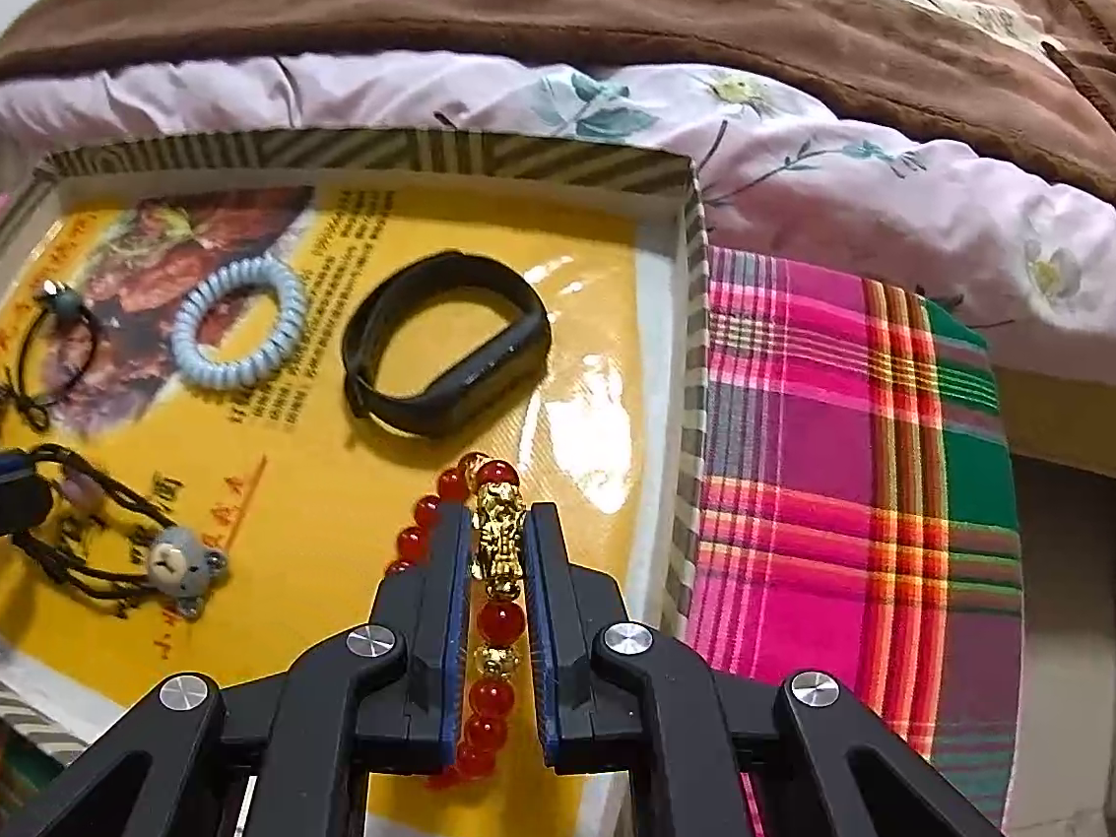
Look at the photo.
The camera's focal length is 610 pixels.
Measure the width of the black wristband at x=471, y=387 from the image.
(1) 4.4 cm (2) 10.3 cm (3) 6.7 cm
(3)
